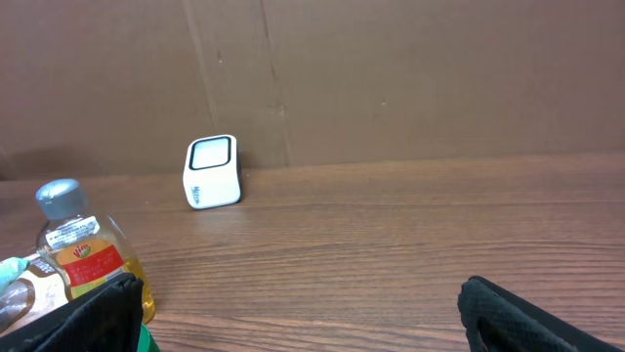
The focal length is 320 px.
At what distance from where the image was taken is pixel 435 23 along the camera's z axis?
0.502 m

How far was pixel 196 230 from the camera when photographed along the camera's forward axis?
478 millimetres

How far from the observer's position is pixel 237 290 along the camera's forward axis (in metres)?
0.354

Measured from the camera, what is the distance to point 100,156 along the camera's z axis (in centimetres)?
75.3

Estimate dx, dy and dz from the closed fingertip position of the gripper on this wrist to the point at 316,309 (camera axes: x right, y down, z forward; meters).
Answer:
(0.007, 0.100, 0.221)

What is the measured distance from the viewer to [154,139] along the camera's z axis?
2.291 feet

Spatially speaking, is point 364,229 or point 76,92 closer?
point 364,229

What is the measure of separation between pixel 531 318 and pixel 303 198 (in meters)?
0.465

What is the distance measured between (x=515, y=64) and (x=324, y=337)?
19.88 inches

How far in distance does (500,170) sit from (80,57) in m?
0.833

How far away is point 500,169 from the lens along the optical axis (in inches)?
20.79

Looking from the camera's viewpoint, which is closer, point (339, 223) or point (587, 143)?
point (339, 223)

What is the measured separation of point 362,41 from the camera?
0.533 m

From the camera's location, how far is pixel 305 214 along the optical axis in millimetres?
479

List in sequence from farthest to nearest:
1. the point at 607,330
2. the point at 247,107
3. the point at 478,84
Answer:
1. the point at 247,107
2. the point at 478,84
3. the point at 607,330

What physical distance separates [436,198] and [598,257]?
0.191 meters

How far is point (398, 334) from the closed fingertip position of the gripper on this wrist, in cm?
22.7

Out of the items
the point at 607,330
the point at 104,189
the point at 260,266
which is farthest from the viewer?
the point at 104,189

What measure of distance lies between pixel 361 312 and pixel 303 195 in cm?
26.0

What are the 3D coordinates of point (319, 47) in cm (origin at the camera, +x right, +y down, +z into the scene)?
(1.8, -22.1, 54.9)

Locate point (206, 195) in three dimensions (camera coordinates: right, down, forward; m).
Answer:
(-0.170, 0.034, 0.523)

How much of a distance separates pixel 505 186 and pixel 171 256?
496 millimetres

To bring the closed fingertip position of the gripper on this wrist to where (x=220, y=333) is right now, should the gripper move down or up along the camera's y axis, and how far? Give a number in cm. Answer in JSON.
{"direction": "down", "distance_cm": 11.9}

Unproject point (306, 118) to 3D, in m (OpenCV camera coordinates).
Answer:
(-0.007, -0.107, 0.611)

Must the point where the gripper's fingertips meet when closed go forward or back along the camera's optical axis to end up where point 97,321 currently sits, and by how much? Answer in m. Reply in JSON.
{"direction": "back", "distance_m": 0.020}

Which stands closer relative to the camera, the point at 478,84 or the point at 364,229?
the point at 364,229

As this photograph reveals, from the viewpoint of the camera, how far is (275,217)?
48.4cm
